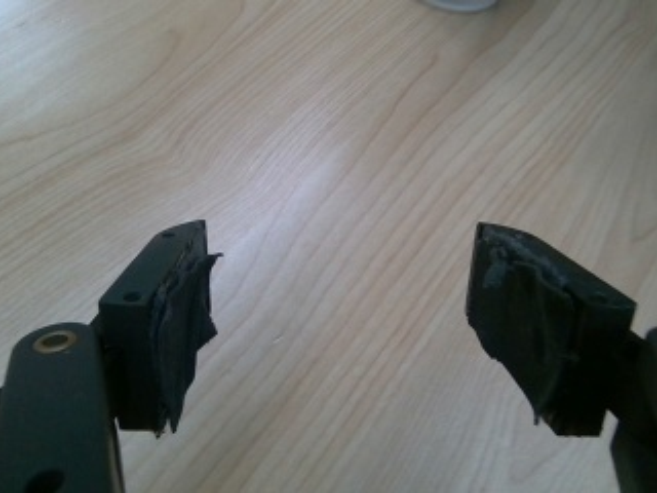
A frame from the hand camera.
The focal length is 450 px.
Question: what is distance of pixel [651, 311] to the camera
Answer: It's about 0.202 m away.

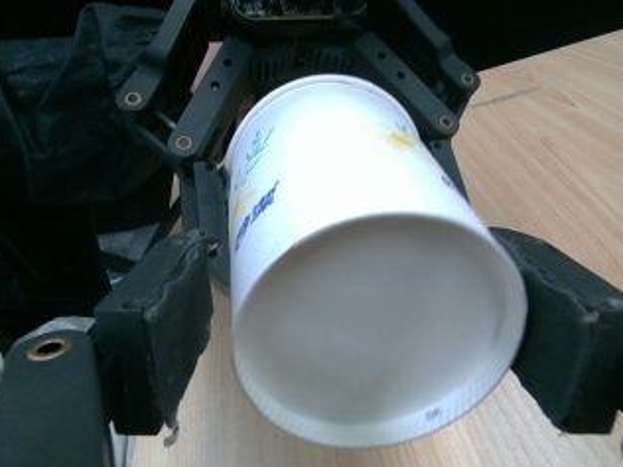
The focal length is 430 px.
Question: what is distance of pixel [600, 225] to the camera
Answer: It's about 0.288 m away.

